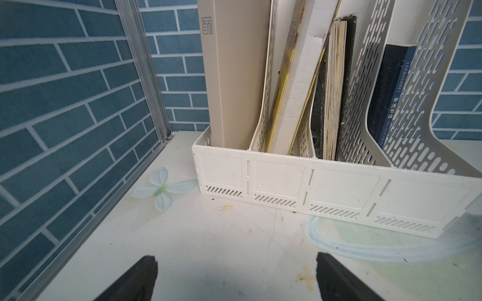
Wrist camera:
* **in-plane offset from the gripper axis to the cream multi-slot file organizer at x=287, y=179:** 6.9 cm right and 3.8 cm down
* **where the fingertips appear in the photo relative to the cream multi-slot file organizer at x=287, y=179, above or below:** below
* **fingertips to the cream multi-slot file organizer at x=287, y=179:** 15.2 cm
